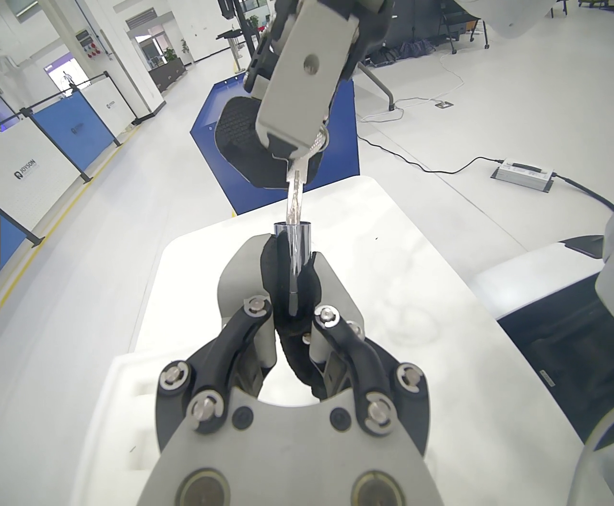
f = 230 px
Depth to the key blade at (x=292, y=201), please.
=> 0.11 meters
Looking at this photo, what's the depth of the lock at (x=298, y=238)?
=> 0.11 meters
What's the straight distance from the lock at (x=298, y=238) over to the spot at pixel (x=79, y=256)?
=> 2.70 meters
